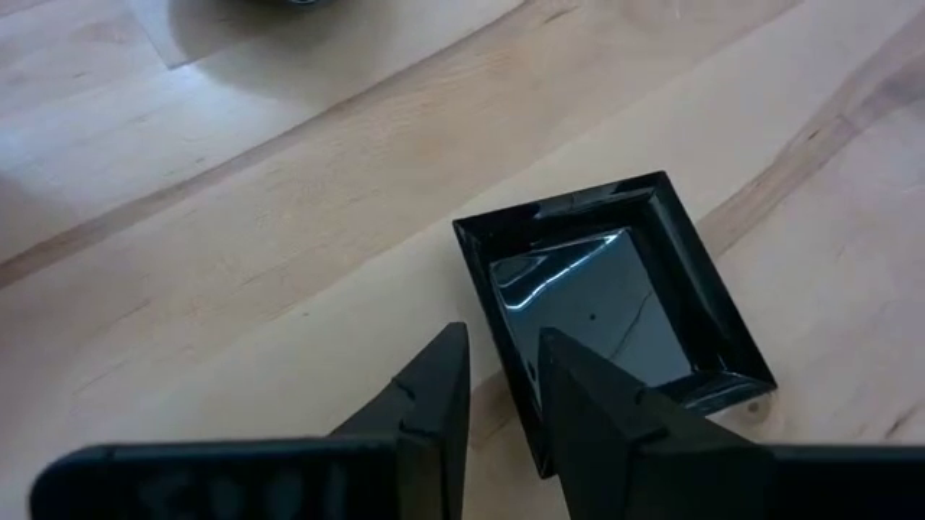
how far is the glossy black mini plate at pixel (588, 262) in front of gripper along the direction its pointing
25 mm

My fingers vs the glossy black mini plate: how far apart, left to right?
24 mm to the right

